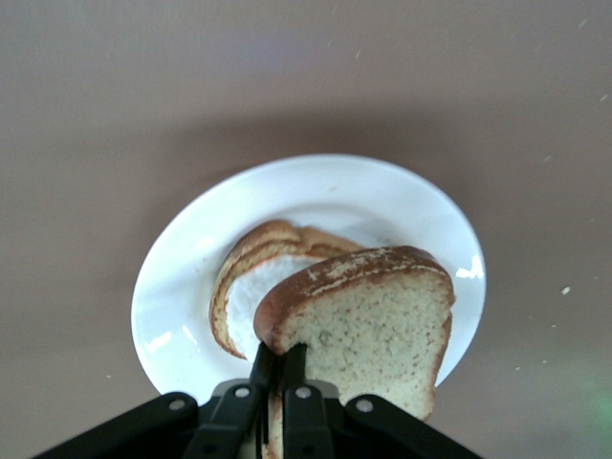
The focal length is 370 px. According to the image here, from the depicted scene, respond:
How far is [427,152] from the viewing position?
234mm

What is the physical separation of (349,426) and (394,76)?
18.3 cm

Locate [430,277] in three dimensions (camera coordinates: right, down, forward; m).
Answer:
(0.055, 0.021, 0.165)

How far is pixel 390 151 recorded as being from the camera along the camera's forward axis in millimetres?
230

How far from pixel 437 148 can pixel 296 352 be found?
0.158 metres

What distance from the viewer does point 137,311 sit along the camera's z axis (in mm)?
211

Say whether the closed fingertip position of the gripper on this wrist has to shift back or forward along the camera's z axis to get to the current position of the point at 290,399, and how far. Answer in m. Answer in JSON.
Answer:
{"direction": "back", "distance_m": 0.050}

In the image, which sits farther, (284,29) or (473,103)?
(473,103)

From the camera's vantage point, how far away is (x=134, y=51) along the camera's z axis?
18.7cm

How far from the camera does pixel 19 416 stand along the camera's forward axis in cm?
27.2

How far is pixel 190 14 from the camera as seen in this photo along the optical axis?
18.4cm

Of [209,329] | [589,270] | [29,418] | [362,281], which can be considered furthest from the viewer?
[589,270]

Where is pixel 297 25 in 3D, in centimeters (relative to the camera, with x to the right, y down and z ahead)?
(-0.5, -10.8, 19.3)

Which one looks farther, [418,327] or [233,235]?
[233,235]

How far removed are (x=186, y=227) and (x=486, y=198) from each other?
0.645 feet

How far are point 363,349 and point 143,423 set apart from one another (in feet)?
0.307

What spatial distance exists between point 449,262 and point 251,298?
0.418 ft

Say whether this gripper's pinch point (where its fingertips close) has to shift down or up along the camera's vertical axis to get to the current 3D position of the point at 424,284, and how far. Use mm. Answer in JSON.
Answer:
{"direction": "up", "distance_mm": 36}

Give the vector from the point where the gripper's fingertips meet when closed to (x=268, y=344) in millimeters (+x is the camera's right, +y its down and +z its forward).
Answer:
(-6, -13, -12)

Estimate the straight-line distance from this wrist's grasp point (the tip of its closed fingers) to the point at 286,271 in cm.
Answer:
6.1

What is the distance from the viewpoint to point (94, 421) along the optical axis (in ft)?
0.937

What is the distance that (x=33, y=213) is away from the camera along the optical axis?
21.3 cm

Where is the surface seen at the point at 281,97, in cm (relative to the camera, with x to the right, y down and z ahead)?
(-1.5, -7.5, 20.7)

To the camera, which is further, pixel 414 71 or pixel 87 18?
pixel 414 71

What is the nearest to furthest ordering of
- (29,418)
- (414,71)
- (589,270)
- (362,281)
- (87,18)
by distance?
(362,281) < (87,18) < (414,71) < (29,418) < (589,270)

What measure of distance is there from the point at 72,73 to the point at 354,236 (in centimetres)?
17.7

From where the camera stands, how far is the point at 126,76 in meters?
0.191
